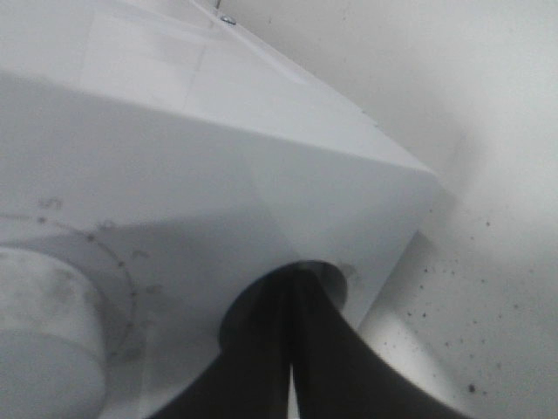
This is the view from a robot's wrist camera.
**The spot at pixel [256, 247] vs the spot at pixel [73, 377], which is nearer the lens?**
The spot at pixel [73, 377]

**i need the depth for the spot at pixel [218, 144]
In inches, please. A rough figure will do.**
3 in

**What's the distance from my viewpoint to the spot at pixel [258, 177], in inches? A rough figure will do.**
3 in

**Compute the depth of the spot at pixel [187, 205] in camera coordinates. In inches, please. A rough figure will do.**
3 in

